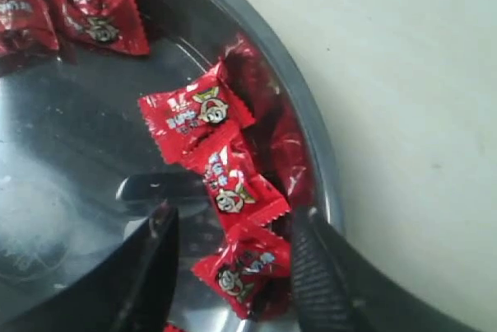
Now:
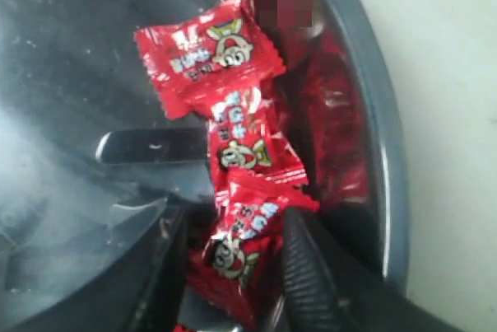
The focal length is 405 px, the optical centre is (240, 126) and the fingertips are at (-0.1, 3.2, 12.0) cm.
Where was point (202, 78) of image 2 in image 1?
[191, 132]
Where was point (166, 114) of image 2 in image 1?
[165, 160]
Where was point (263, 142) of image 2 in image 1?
[242, 184]
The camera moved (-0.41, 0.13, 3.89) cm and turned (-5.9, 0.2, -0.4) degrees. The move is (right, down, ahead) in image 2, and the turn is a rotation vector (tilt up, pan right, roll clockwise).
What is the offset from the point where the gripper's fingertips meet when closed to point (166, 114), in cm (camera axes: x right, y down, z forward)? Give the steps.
Match in image 1: (165, 160)
Lens distortion: small
Corrected for the turn = (165, 160) rotated by (5.9, -0.2, 0.4) degrees = (164, 118)
Parallax in y = 118 - 114 = 4 px, too small to triangulate
Depth by eye ≈ 12.0 cm
Right of the camera = (x - centre x) × depth / focal length = (166 - 240) × 12.0 / 405 = -2.2 cm
Down from the camera = (y - centre y) × depth / focal length = (114 - 126) × 12.0 / 405 = -0.4 cm
From the fingertips = (right, down, depth) - fingertips = (-2.2, -0.4, 12.0) - (-0.1, 3.2, 12.0) = (-2.1, -3.6, 0.0) cm
Between the fingers? no
